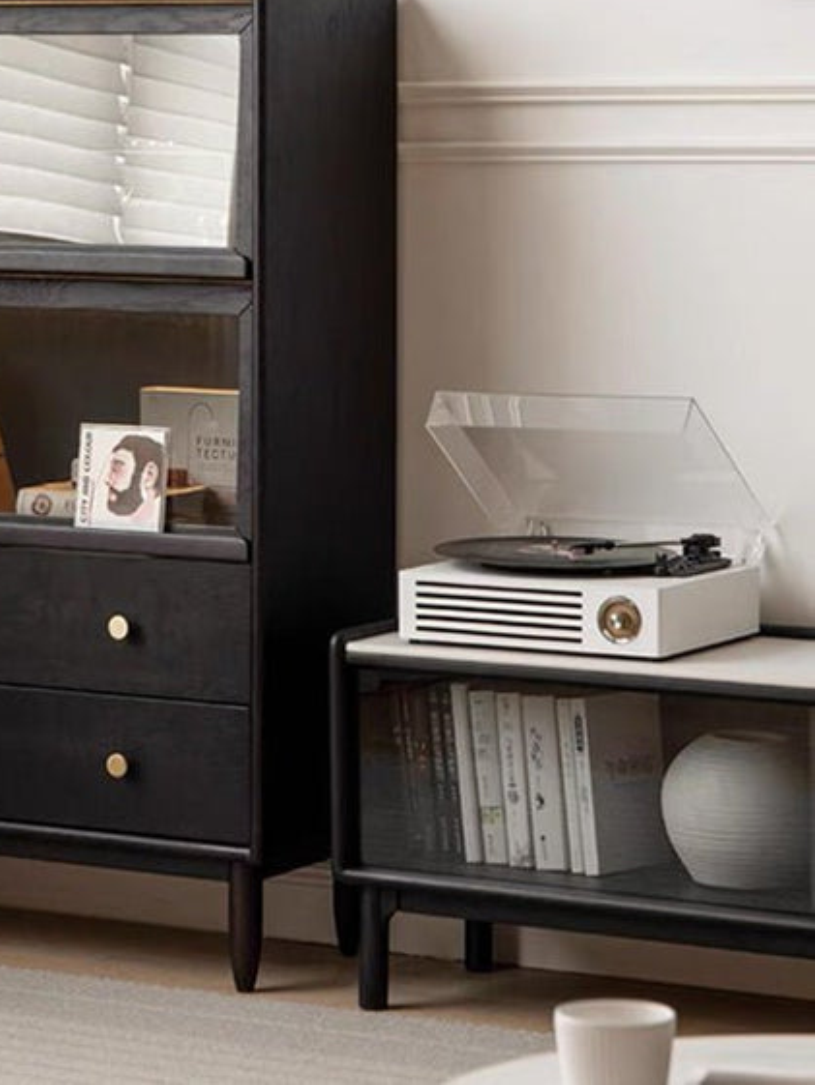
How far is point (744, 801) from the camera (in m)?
5.107
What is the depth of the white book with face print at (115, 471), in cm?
587.5
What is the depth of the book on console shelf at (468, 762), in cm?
548.3
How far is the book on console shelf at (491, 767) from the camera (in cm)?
545.8
